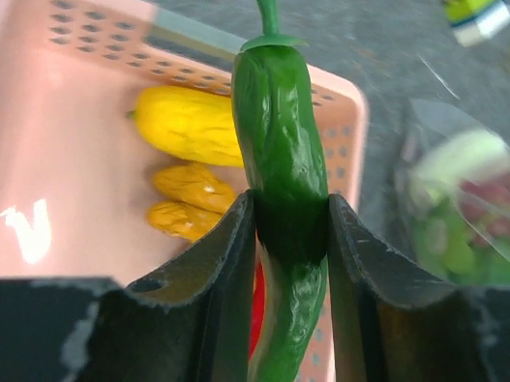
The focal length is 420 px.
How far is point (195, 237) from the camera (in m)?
0.274
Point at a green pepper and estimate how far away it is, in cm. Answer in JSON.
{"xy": [273, 115], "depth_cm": 12.4}
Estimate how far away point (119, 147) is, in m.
0.275
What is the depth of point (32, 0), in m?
0.203
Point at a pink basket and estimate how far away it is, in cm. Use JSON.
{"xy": [43, 193], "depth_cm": 25.1}
